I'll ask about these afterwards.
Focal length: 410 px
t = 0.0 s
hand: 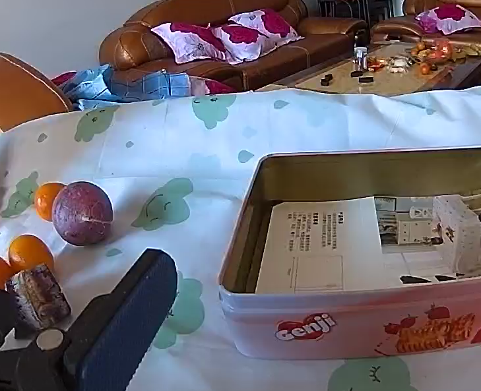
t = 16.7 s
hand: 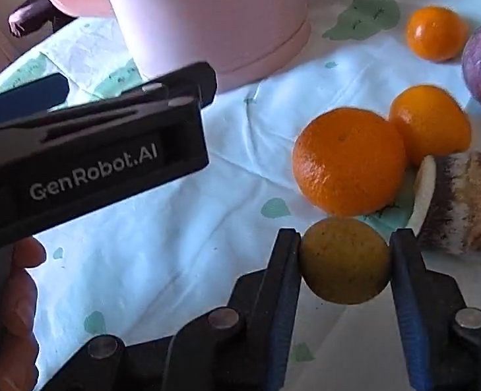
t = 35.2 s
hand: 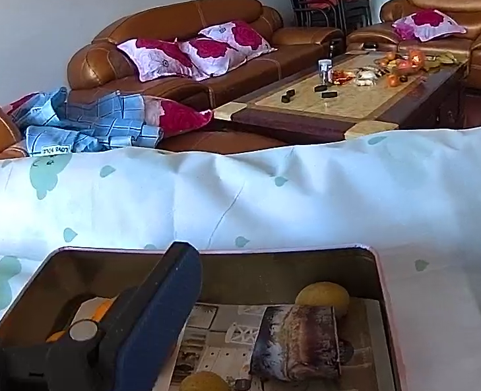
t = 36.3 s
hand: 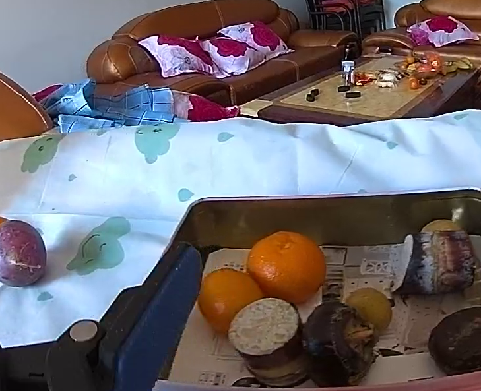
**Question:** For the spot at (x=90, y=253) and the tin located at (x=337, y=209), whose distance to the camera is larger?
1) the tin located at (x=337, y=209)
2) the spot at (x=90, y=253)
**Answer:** 2)

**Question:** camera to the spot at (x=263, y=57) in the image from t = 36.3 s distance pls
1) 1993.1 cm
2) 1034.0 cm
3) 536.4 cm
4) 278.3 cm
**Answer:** 4)

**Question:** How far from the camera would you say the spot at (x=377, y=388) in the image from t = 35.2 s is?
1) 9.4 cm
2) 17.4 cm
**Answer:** 2)

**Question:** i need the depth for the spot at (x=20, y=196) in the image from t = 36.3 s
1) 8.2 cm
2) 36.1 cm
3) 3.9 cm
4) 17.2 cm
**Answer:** 2)

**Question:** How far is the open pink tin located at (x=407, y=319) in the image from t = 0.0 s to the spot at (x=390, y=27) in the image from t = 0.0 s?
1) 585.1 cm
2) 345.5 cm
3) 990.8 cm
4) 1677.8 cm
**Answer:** 2)

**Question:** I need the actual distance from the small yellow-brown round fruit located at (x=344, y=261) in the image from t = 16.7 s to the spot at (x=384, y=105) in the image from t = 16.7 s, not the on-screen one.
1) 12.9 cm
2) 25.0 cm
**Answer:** 1)

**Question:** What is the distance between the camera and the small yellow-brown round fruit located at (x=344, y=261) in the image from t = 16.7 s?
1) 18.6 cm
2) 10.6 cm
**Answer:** 2)

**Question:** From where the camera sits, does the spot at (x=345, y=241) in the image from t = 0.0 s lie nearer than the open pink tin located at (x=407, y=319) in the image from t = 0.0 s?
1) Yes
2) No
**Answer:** 2)

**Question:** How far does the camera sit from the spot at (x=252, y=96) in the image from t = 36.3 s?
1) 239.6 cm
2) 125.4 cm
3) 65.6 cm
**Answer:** 1)

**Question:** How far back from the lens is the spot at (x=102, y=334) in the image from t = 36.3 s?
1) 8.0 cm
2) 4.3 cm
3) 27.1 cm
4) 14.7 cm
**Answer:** 1)

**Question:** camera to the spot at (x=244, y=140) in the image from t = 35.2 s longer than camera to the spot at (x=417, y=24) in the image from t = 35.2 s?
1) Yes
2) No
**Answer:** 2)

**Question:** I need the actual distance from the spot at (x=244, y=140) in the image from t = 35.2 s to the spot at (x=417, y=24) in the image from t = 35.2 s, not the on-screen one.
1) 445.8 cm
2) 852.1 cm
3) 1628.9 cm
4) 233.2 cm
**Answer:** 4)

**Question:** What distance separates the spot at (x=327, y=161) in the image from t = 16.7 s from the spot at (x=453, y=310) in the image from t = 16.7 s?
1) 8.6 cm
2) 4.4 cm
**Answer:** 1)

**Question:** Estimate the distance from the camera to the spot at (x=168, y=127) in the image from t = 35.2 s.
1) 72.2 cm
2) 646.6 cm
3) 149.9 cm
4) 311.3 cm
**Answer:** 3)

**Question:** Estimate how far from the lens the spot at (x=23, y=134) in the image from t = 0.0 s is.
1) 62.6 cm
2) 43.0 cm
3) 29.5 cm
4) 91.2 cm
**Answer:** 2)

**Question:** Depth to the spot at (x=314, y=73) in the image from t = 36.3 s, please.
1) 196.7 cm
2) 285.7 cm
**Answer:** 2)

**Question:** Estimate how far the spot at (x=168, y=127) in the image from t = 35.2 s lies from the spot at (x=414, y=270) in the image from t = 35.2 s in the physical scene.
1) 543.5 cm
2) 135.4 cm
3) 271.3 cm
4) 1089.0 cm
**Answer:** 2)

